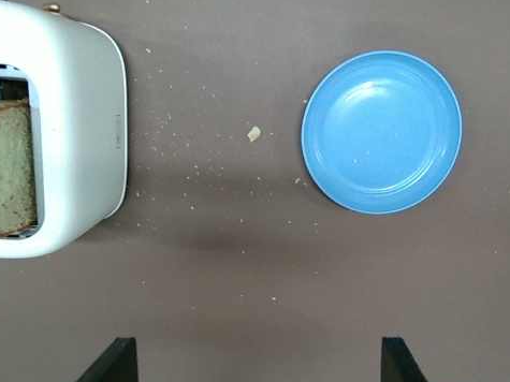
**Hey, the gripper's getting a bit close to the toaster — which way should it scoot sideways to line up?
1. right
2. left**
2

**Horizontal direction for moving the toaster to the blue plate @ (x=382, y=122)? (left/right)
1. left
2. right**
2

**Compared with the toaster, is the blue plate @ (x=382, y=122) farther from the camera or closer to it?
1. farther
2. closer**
1

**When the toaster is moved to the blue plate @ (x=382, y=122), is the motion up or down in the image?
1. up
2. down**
2

